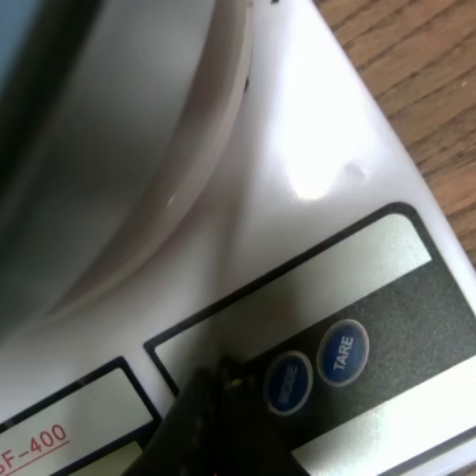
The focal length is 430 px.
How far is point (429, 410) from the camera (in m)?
0.096
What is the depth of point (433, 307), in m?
0.094
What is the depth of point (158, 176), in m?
0.096
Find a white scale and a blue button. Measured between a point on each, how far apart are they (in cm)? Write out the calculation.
White scale: pixel (311, 246), depth ~ 9.5 cm
Blue button: pixel (344, 348), depth ~ 9.6 cm
Offset in the image plane ~ 2.4 cm
Depth offset = 9.6 - 9.5 = 0.1 cm
Distance = sqrt(offset in the image plane**2 + depth offset**2) = sqrt(2.4**2 + 0.1**2) = 2.4 cm
